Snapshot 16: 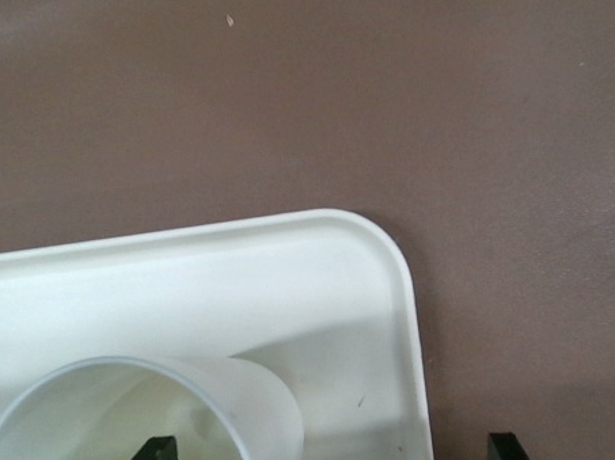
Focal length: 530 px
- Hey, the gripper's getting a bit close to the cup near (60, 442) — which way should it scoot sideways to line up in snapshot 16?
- left
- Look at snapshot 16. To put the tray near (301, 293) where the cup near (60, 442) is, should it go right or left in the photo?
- left
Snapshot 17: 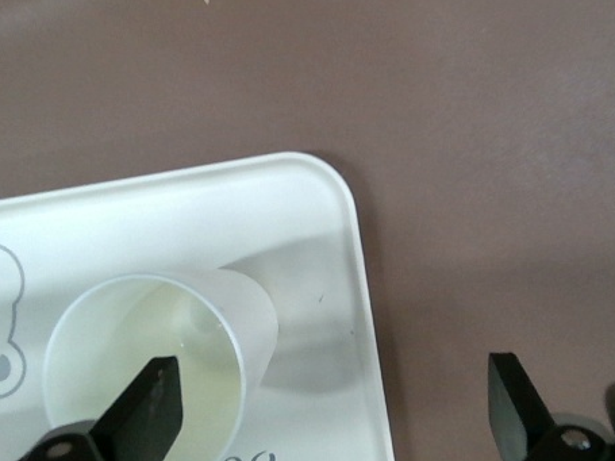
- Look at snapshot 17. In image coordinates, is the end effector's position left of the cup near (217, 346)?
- no
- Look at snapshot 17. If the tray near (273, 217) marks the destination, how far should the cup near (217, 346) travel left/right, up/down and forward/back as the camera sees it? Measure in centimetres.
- right: 3 centimetres / up: 7 centimetres / back: 0 centimetres
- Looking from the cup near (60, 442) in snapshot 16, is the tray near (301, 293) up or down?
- up
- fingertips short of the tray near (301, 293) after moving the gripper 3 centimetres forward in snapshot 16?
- yes
